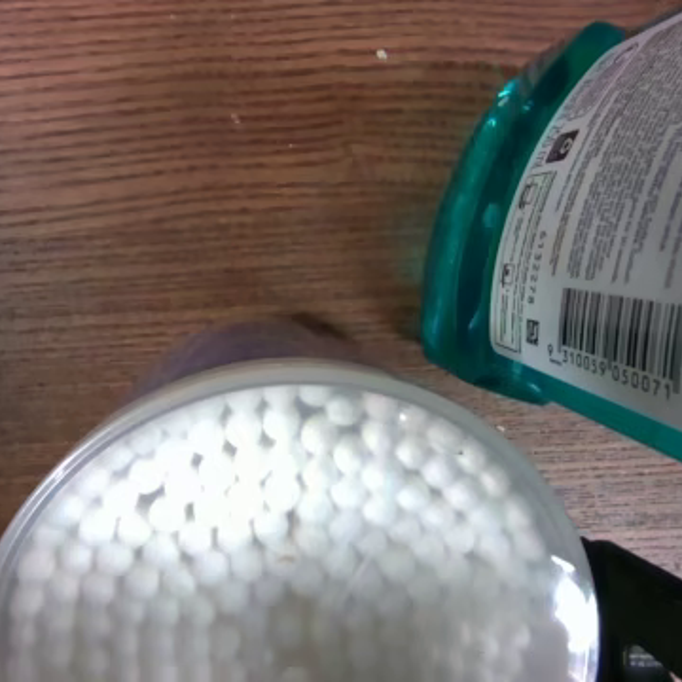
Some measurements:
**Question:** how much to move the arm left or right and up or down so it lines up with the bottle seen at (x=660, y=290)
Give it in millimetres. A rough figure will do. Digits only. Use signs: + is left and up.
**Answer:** -42, +47

